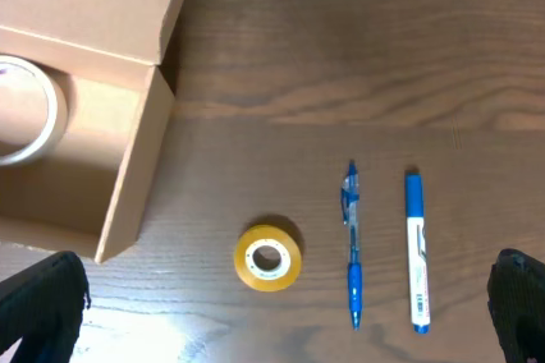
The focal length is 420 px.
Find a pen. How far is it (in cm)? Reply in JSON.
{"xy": [413, 191], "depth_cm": 37.8}
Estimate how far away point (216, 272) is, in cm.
36.0
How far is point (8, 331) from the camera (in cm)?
7.1
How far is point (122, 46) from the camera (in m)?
0.277
